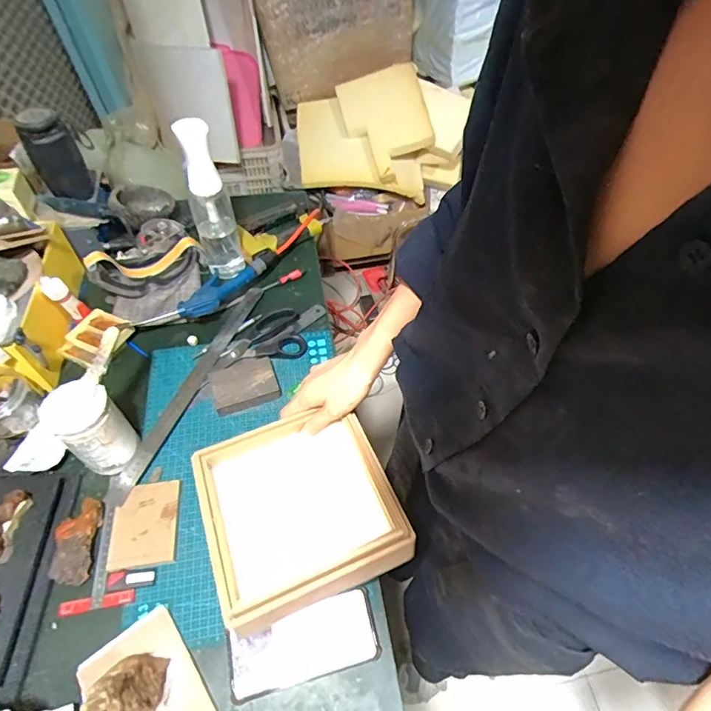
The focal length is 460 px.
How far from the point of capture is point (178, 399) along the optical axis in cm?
73.9

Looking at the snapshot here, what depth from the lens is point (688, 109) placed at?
161mm

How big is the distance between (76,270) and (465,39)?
145.2cm

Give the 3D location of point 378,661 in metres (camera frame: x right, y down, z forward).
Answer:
(0.026, 0.354, 0.536)

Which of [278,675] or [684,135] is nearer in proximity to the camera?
[684,135]

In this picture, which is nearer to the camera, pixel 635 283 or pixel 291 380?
pixel 635 283

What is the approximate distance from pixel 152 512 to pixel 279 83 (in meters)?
1.54

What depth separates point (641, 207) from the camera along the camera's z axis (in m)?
0.17

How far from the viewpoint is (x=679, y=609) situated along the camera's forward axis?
198 mm

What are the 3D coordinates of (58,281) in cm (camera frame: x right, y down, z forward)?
(-47.4, -11.9, 76.0)

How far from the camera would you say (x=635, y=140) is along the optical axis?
7.03 inches

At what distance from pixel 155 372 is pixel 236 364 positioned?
0.452 ft

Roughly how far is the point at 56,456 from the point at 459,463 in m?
0.61

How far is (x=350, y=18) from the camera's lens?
150.0 cm

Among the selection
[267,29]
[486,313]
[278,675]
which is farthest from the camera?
[267,29]

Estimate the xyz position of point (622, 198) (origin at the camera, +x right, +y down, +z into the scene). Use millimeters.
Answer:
(107, -63, 183)

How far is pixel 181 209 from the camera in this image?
3.214ft

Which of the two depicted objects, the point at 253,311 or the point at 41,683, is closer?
the point at 41,683

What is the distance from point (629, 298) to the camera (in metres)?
0.18

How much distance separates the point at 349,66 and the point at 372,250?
0.62 m

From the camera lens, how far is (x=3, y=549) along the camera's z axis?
0.57 meters

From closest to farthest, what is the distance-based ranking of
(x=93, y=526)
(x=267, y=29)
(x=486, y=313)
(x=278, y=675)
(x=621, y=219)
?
1. (x=621, y=219)
2. (x=486, y=313)
3. (x=278, y=675)
4. (x=93, y=526)
5. (x=267, y=29)

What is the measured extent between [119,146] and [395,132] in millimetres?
878
